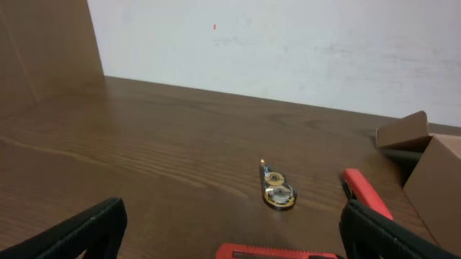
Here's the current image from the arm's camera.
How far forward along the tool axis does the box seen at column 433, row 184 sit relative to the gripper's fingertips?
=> 16.5 centimetres
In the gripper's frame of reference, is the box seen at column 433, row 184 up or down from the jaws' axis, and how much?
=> 12.0 centimetres down
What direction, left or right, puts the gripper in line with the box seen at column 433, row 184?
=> right
